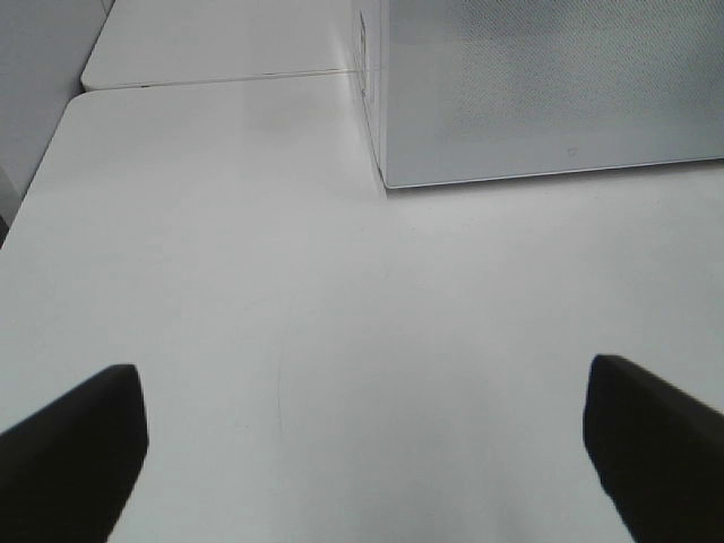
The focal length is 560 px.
- Looking at the image, how far left or right of the fingertips is the microwave located at (x=481, y=89)?
A. left by 108 mm B. right by 108 mm
- B
- How far forward of the tool tip is the microwave located at (x=481, y=89), along the tool axis?
A. 37 mm B. 384 mm C. 81 mm D. 177 mm
- B
- Identify whether the end effector should move up or down in the wrist image to point at the microwave located at (x=481, y=89).
A. down B. up
- B
